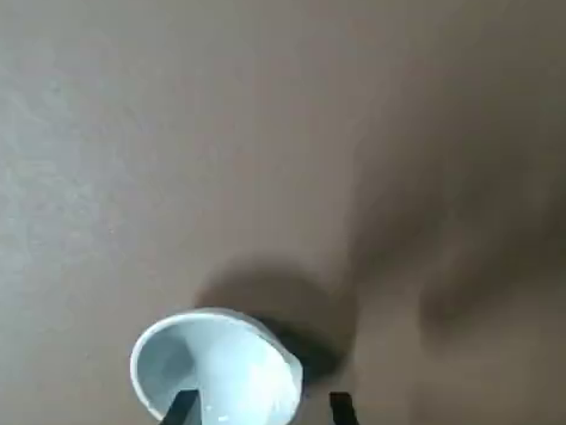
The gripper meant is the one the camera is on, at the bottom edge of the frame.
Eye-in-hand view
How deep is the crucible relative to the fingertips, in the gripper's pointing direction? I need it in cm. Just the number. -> 2.8
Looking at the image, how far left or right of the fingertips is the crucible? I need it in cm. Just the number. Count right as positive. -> -0.9
